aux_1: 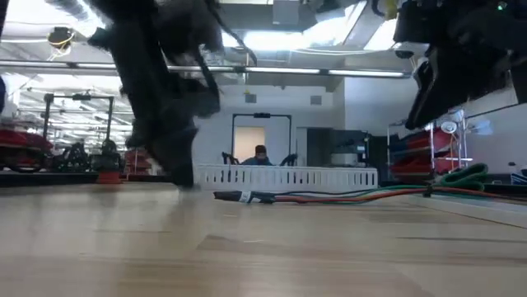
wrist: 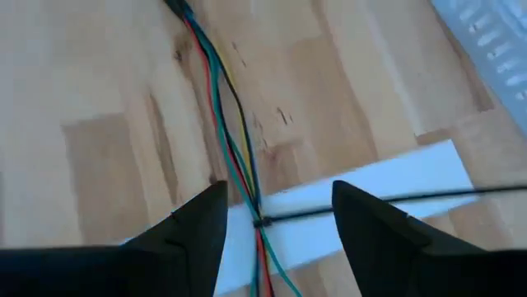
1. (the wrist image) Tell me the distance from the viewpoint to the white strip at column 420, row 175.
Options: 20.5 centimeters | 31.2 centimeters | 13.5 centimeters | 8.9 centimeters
20.5 centimeters
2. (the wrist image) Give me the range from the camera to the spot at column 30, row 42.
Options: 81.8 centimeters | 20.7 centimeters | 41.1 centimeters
20.7 centimeters
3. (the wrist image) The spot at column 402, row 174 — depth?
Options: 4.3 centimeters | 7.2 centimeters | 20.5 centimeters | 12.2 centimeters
20.5 centimeters
